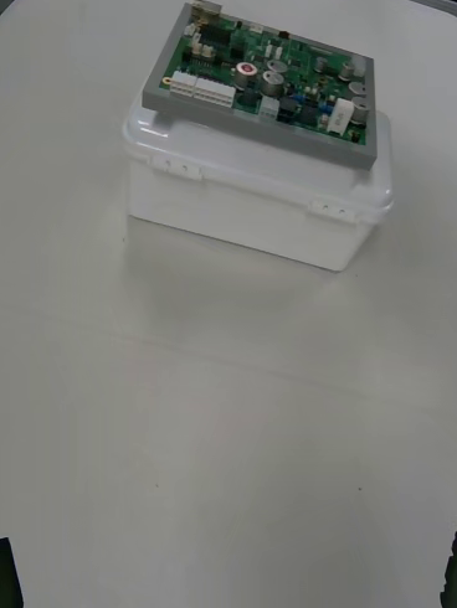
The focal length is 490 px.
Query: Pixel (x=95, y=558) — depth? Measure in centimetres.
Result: 32.4 centimetres.
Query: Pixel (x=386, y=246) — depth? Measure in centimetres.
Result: 56.3 centimetres.
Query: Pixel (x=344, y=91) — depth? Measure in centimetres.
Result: 44.0 centimetres.
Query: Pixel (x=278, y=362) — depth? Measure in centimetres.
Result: 44.3 centimetres.
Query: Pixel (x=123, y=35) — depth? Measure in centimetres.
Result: 70.7 centimetres.
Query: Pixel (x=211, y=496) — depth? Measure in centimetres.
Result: 36.3 centimetres.
